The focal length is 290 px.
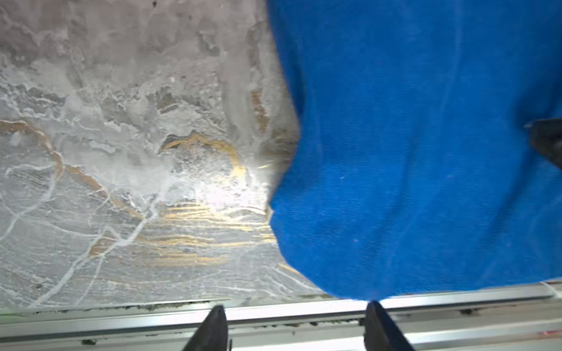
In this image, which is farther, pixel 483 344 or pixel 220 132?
pixel 483 344

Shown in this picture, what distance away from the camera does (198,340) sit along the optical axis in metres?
0.08

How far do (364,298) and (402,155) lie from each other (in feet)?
0.31

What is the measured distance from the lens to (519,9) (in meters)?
0.15

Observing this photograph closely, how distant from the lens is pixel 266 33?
5.83 inches

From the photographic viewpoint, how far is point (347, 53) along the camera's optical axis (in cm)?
15.1

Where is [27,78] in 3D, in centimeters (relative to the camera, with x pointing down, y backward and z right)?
(-4.8, -15.1, -13.0)

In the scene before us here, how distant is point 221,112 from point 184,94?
21 mm

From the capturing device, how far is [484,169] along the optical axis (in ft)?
0.56

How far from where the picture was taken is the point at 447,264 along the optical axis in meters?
0.19

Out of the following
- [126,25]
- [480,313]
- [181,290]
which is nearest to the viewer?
[126,25]

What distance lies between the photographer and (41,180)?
6.65 inches

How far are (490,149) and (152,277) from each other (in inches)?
8.80

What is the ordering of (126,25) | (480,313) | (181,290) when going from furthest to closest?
(480,313), (181,290), (126,25)

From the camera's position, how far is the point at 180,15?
0.14 metres

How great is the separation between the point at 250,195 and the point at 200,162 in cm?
3.4

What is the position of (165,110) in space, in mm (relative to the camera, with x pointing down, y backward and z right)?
(-34, -159, -63)

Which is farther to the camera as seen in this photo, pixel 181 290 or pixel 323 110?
pixel 181 290

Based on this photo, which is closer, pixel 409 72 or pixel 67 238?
pixel 409 72

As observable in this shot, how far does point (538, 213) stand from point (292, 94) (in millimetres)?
177

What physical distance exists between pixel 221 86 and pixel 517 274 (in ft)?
0.76

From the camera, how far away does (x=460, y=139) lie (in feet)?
0.55

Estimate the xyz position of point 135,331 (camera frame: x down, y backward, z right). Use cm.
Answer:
(10.2, -21.7, -10.3)
